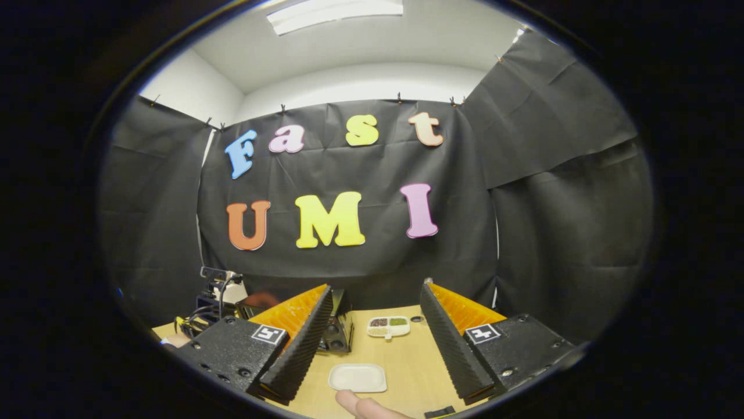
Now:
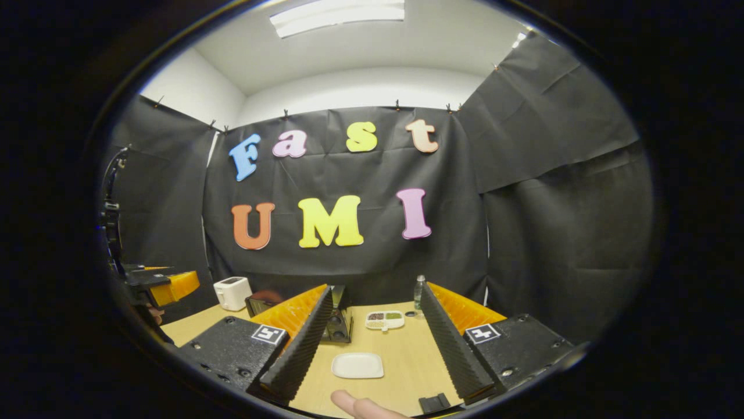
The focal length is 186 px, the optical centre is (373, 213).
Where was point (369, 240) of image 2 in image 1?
[371, 239]
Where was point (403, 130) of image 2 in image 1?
[405, 122]
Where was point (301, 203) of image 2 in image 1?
[298, 201]
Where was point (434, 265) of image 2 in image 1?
[441, 266]
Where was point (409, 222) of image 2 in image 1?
[414, 220]
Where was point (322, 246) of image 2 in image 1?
[321, 246]
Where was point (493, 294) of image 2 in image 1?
[503, 295]
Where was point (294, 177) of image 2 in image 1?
[291, 174]
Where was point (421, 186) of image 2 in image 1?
[426, 181]
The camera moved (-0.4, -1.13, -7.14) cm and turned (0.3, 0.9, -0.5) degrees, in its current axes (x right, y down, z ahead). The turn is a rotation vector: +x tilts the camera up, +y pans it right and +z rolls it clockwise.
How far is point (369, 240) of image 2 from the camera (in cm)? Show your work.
In image 1: (371, 239)
Lens distortion: small
With the camera's turn undone = (371, 239) rotated by (-0.3, -0.9, 0.5) degrees = (368, 240)
Shift in x = 368 - 369 = -1 px, too small to triangulate
Estimated depth: about 98.5 cm
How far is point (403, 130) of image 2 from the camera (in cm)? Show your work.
In image 1: (405, 122)
Lens distortion: too large to triangulate
Estimated depth: about 114.4 cm
